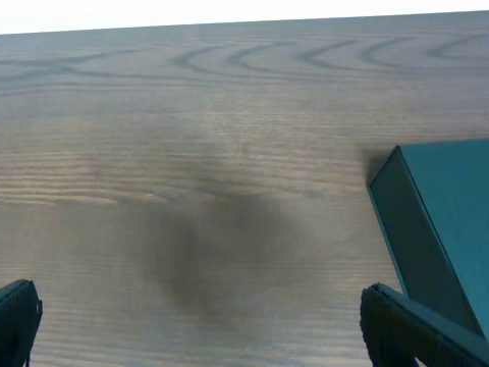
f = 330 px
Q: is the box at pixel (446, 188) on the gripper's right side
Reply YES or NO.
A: YES
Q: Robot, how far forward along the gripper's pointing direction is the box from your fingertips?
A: 0.191 m
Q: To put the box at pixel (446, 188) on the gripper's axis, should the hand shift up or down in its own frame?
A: down
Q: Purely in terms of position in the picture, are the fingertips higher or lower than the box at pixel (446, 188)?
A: lower
